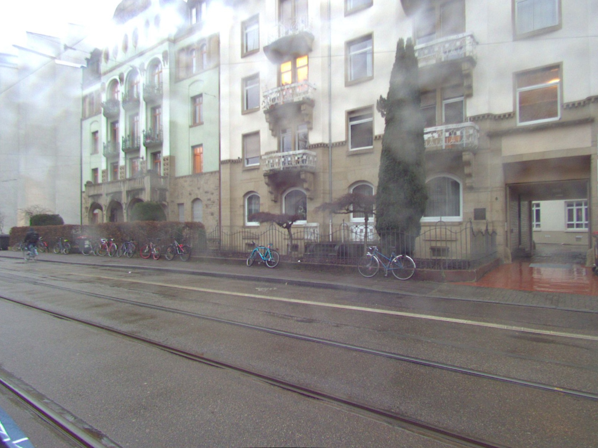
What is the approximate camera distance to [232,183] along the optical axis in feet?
77.6

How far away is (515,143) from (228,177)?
1573cm

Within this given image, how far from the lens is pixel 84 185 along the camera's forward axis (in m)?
35.6

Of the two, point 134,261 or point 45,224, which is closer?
point 134,261

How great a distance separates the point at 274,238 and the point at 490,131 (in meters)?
11.7

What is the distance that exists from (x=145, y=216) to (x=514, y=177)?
729 inches

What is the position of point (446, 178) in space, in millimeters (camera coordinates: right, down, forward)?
(6451, -1943, 16599)

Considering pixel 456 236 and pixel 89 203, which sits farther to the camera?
pixel 89 203

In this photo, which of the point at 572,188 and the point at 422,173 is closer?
the point at 422,173

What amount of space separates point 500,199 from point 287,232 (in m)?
10.4

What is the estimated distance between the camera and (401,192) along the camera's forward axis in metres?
11.7

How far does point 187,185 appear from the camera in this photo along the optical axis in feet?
86.7

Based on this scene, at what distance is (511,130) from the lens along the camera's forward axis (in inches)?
571

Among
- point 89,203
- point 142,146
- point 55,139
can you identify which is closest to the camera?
point 142,146

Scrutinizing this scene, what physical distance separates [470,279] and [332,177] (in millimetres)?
10292

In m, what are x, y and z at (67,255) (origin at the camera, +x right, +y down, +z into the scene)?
(-15.24, 2.02, 24.04)

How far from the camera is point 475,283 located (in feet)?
33.8

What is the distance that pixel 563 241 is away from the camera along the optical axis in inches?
1316

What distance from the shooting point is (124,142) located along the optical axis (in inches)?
1178

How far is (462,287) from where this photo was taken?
997 cm

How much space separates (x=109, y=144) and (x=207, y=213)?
1289 centimetres

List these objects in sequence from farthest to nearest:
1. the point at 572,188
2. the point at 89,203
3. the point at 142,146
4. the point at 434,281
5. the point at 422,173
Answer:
the point at 89,203 → the point at 142,146 → the point at 572,188 → the point at 422,173 → the point at 434,281

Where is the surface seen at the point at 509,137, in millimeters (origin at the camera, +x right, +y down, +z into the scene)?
(8102, -3247, 14699)
